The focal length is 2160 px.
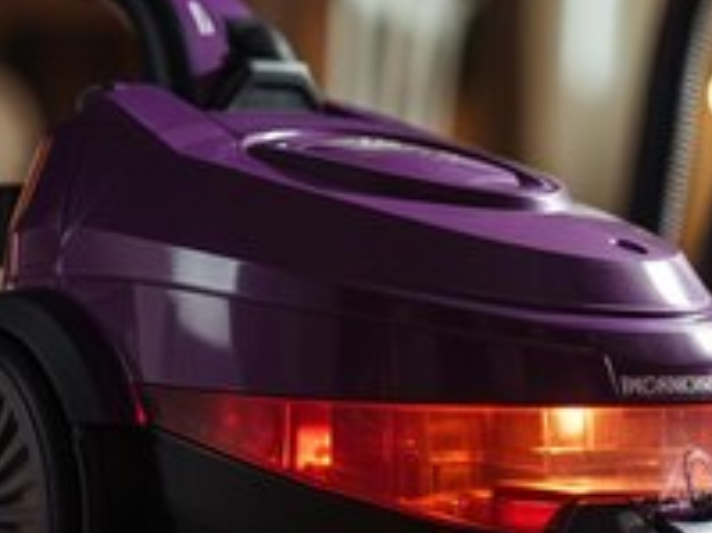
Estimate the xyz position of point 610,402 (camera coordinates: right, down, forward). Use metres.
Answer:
(0.10, 0.05, 0.85)

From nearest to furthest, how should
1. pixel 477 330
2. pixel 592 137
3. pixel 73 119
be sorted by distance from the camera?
pixel 477 330
pixel 73 119
pixel 592 137

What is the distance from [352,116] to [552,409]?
0.77ft

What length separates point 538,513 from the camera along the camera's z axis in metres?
0.86

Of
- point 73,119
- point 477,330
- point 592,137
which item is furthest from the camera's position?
point 592,137

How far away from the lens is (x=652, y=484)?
34.9 inches

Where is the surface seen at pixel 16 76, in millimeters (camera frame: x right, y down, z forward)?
(-816, -457, 5255)

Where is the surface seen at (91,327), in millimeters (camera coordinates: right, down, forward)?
(-114, 26, 946)

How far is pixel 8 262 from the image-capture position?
1041 mm

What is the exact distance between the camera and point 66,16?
5.25 m

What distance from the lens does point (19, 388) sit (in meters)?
0.94

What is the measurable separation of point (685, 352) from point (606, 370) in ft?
0.15

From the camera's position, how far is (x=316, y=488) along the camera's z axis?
878 millimetres

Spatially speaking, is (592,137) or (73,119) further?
(592,137)

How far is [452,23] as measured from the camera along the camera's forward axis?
16.0 ft

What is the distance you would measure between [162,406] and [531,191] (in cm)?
18

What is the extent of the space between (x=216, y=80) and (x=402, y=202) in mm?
181

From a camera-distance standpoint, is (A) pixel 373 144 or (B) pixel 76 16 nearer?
(A) pixel 373 144

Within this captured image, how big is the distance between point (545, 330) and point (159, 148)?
0.20 metres

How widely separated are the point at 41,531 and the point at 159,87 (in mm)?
220

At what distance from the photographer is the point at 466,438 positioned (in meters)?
0.86

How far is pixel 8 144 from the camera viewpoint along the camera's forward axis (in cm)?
356
